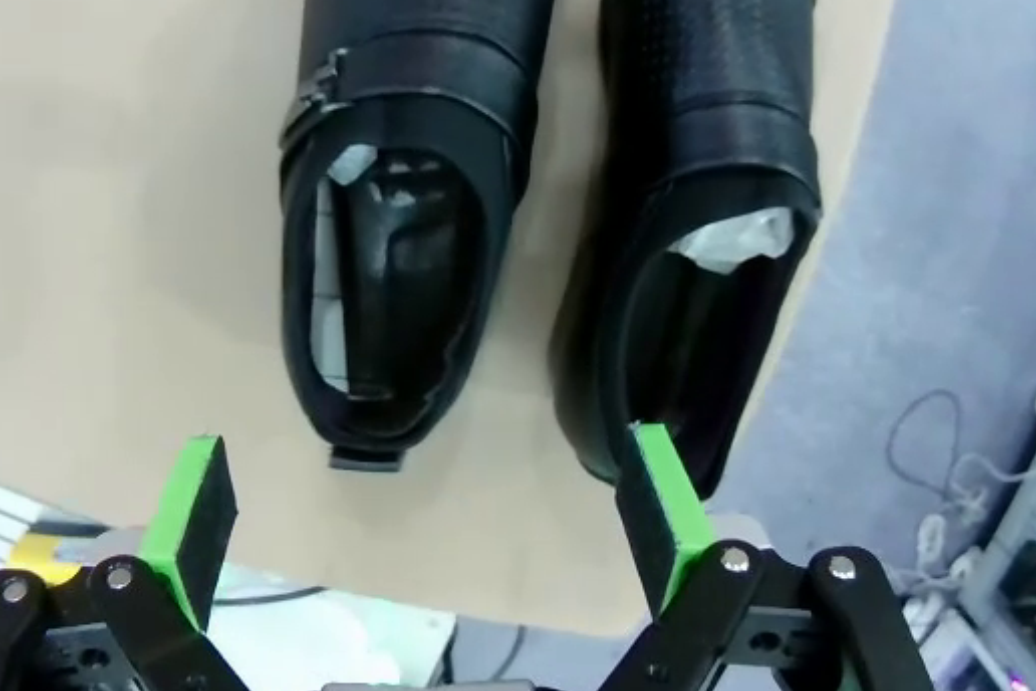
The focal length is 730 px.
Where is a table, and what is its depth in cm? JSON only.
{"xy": [17, 45], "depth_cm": 28.4}
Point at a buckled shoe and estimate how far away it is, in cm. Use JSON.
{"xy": [412, 105], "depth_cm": 19.7}
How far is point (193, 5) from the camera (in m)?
0.28
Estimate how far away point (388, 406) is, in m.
0.25
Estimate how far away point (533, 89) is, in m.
0.22
